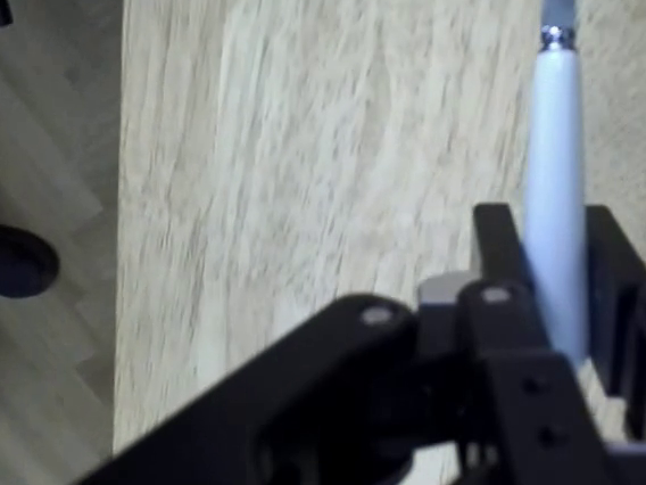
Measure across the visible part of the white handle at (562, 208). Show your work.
True size: about 1.1 cm
Opposite edges: (526, 210), (584, 208)
Size in pixels = sqrt((584 - 526)^2 + (210 - 208)^2) = 58 px
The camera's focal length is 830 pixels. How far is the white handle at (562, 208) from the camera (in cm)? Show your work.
Depth = focal length * true size / size in pixels = 830 * 1.1 / 58 = 15.7 cm
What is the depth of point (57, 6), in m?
1.125
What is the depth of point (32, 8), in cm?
113.9
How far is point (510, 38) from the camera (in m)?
0.238
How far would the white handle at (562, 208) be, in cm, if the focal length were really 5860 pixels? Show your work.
Depth = focal length * true size / size in pixels = 5860 * 1.1 / 58 = 111.1 cm
